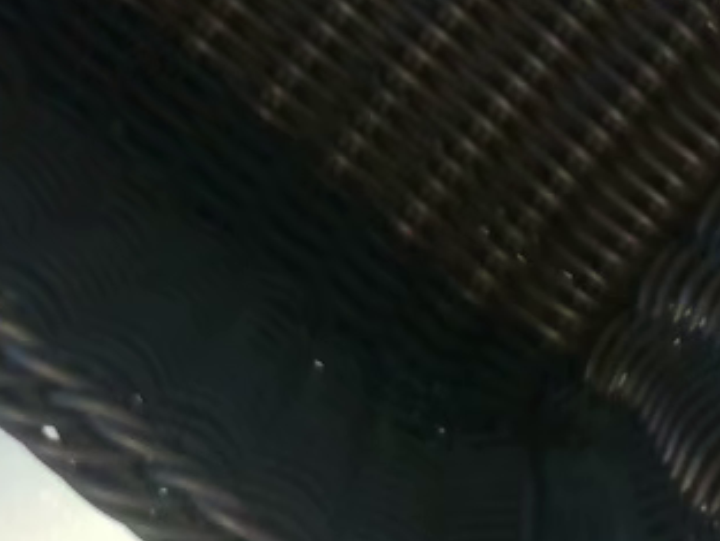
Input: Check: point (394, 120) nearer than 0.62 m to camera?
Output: yes
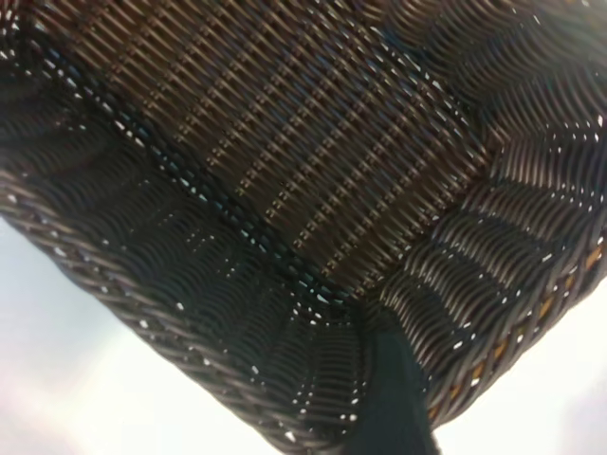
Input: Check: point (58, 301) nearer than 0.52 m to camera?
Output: yes
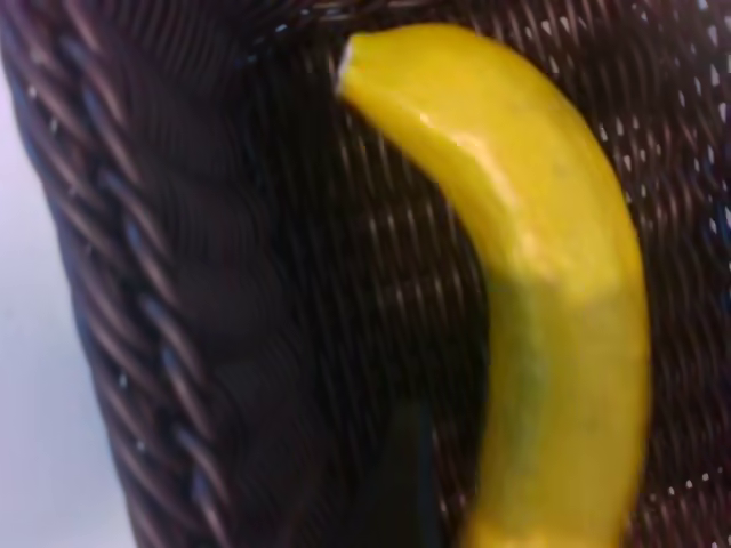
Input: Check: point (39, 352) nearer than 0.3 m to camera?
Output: yes
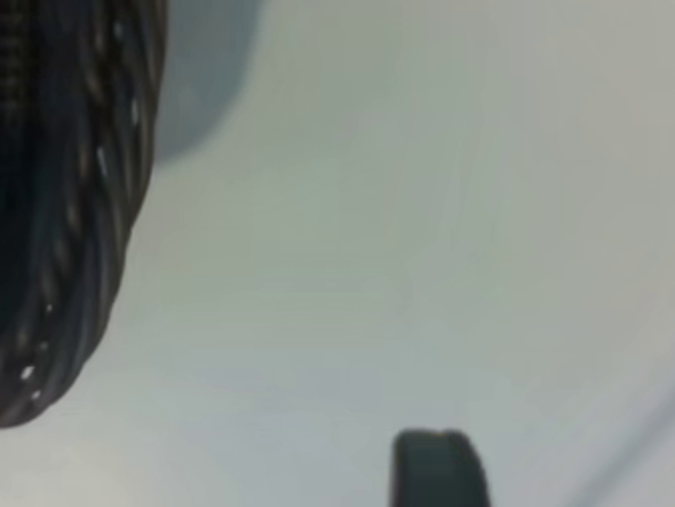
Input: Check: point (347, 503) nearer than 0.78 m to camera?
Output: yes
